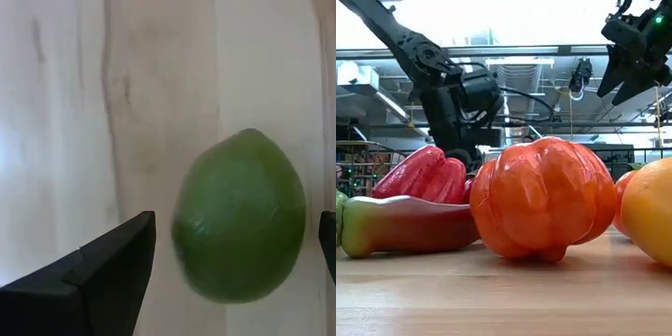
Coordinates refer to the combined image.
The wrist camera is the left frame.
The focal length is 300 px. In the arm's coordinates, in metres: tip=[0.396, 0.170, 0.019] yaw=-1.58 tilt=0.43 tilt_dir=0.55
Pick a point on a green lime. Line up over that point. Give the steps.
Green lime: pixel (239, 216)
Spot straight below the gripper: (239, 223)
Offset right in the image ≈ 0.003 m
Offset up in the image ≈ 0.005 m
Image right, in the arm's axes = (cos(yaw), sin(yaw)) = (cos(-1.58), sin(-1.58)) = (-0.009, -1.000)
Image up, in the arm's axes = (-sin(yaw), cos(yaw)) = (1.000, -0.009)
Move = offset right * image right + offset up * image up = 0.003 * (-0.009, -1.000) + 0.005 * (1.000, -0.009) = (0.005, -0.003) m
New position = tip + move = (0.396, 0.170) + (0.005, -0.003) = (0.401, 0.167) m
Distance to move = sqrt(0.005^2 + (-0.003)^2) = 0.006 m
Lined up before moving (within 0.02 m)? 0.006 < 0.02, so yes
